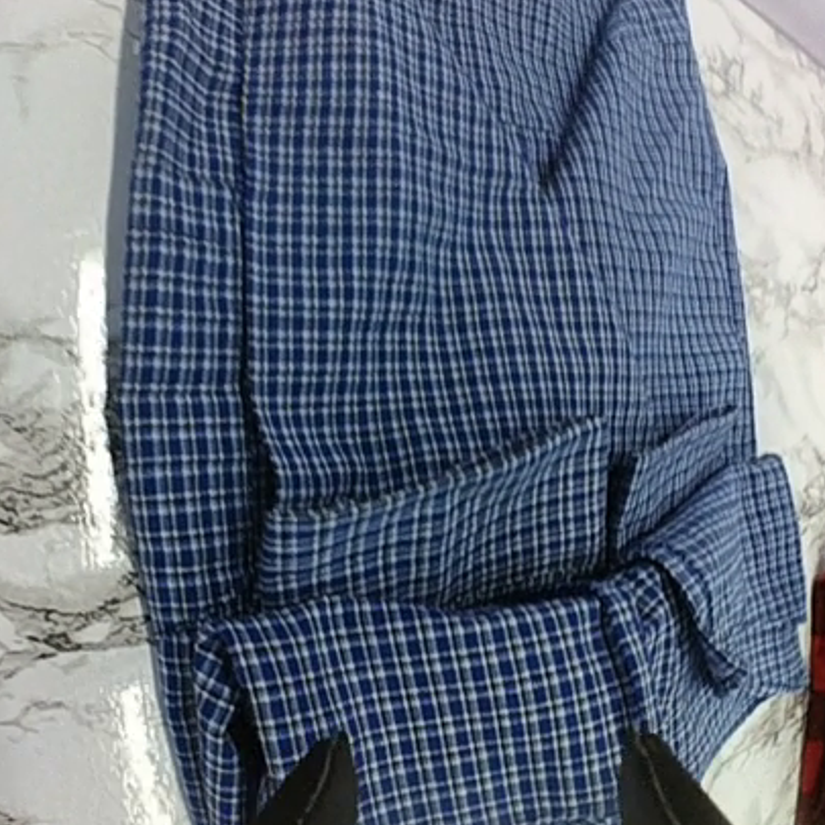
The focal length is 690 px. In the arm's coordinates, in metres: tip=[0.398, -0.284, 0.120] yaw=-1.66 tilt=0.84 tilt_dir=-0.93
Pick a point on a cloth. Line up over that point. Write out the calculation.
Cloth: pixel (461, 520)
Spot straight below the gripper: (297, 671)
Gap right in the image ≈ 0.053 m
Gap up in the image ≈ 0.032 m
Image right, in the arm's axes = (cos(yaw), sin(yaw)) = (cos(-1.66), sin(-1.66)) = (-0.089, -0.996)
Image up, in the arm's axes = (-sin(yaw), cos(yaw)) = (0.996, -0.089)
Move = gap right * image right + gap up * image up = 0.053 * (-0.089, -0.996) + 0.032 * (0.996, -0.089) = (0.027, -0.056) m
Target = tip + move = (0.398, -0.284) + (0.027, -0.056) = (0.425, -0.340) m
Distance to move = sqrt(0.027^2 + (-0.056)^2) = 0.062 m
Lined up to begin with (within 0.02 m)? 0.062 >= 0.02, so no
